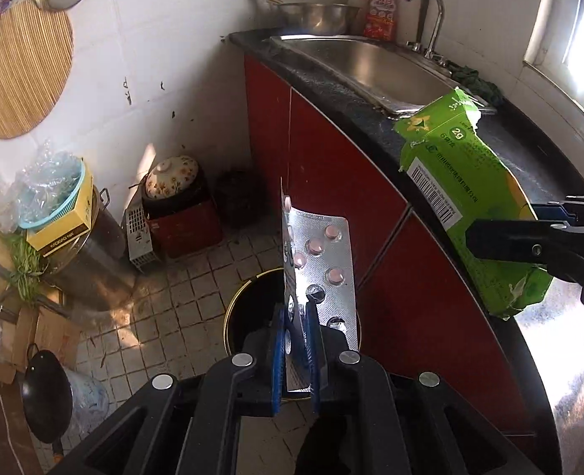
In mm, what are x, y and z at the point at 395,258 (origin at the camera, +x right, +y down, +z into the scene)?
(172, 35, 402)

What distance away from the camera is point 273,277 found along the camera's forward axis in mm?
491

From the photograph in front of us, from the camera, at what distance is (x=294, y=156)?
65.3 centimetres

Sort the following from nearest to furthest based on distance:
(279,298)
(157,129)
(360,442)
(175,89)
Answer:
(360,442) < (279,298) < (175,89) < (157,129)

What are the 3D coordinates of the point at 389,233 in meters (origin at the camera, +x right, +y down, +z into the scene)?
(0.158, -0.008, 0.395)

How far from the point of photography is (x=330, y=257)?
15.4cm

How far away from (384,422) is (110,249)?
3.370ft

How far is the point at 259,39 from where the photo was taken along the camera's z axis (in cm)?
56.8

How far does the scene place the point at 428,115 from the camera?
4.85 inches

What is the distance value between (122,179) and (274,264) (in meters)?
0.761

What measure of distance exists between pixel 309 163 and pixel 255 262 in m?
0.585

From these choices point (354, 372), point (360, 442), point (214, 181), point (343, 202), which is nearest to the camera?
point (360, 442)

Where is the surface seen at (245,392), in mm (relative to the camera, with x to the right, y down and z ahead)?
(-14, 47, 67)

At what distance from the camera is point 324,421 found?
0.668 meters

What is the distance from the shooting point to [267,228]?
115.3 centimetres

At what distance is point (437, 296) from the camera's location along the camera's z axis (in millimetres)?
323

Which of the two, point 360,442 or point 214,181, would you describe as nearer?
point 360,442

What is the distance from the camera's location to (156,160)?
92.6 centimetres

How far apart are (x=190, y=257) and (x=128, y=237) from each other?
29.6 centimetres

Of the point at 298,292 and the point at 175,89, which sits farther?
the point at 175,89

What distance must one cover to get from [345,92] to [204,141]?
2.527 ft

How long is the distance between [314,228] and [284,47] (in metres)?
0.568

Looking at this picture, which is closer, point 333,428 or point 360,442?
point 360,442
